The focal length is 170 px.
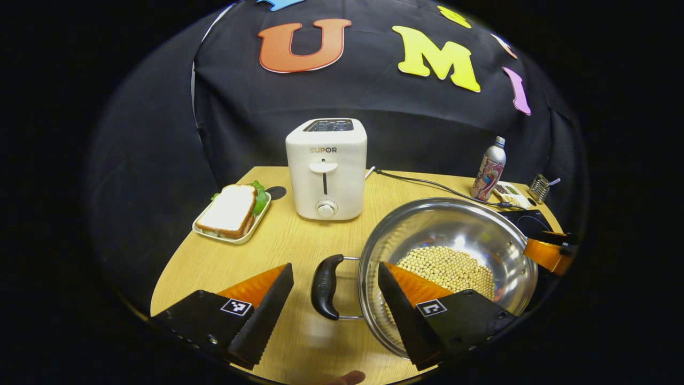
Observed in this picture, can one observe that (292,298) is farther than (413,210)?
No

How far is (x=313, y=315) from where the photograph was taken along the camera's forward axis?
0.486 feet

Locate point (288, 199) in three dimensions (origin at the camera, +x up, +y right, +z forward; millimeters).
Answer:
(-9, -108, 339)

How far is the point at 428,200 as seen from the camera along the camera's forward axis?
22.2cm

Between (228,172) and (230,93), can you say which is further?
(228,172)

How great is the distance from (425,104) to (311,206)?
0.508 meters

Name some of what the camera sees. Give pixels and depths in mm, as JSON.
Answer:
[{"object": "black cloth wall", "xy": [342, 101], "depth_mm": 438}, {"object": "light wooden worktop", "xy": [278, 251], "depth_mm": 229}]

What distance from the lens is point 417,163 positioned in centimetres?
54.4

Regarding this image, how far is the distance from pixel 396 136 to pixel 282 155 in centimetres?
37.5

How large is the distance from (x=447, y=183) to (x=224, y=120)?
726mm

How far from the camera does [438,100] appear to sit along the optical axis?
417mm

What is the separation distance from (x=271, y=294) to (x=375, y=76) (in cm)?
58.9

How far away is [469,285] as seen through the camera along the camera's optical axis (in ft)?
0.497

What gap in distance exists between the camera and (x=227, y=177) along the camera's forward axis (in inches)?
21.23

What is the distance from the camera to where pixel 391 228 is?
19.7 centimetres

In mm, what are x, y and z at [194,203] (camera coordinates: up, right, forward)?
(-33, -517, 440)

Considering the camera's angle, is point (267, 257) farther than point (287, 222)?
No

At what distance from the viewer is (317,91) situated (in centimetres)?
41.4
